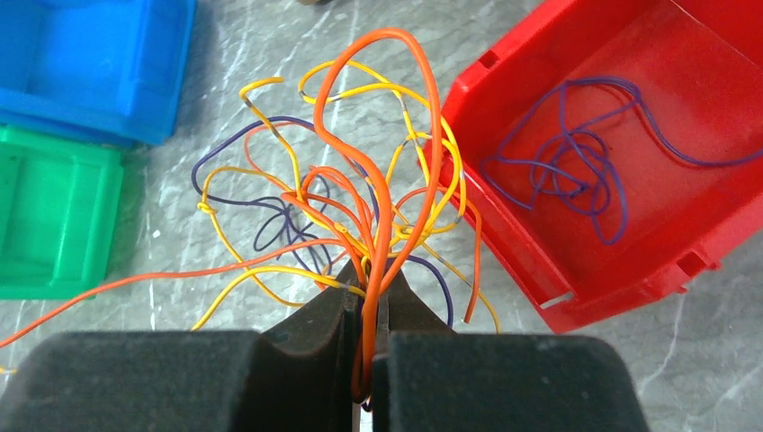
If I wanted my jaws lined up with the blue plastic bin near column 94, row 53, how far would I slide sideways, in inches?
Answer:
Should be 11 in to the left.
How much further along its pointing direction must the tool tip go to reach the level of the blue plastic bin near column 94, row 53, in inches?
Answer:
Roughly 11 in ahead of the tips.
